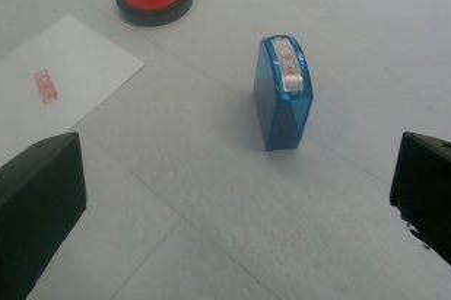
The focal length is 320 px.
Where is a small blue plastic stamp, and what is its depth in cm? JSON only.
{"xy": [282, 85], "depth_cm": 16.5}
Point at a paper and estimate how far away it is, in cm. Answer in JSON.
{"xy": [31, 96], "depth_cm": 24.4}
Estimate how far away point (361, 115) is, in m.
0.215
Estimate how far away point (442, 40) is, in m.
0.245
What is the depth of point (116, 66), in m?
0.254
